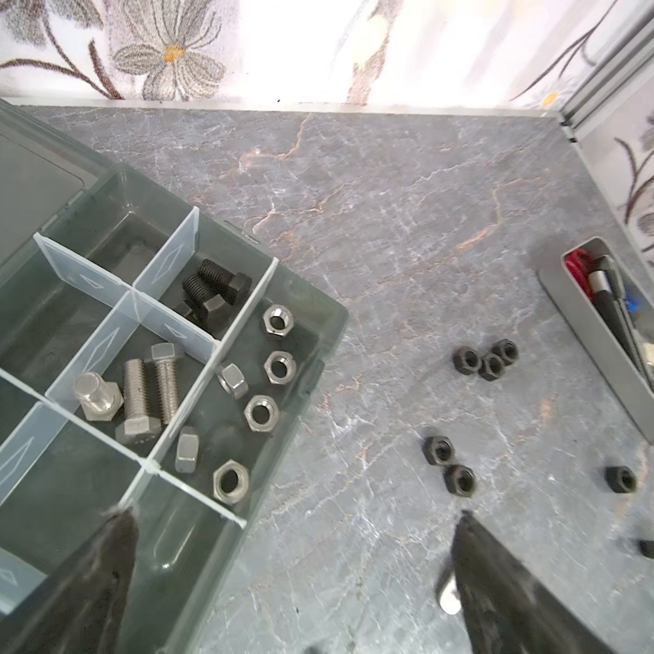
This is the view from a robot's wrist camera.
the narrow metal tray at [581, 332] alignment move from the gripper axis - right 30.3cm / down 9.1cm
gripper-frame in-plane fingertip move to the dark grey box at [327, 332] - right 2.9cm / down 4.2cm
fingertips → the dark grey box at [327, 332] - 19.0cm
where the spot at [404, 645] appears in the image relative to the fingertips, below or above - below
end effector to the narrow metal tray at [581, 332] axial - 27.1cm
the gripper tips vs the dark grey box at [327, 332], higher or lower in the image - lower
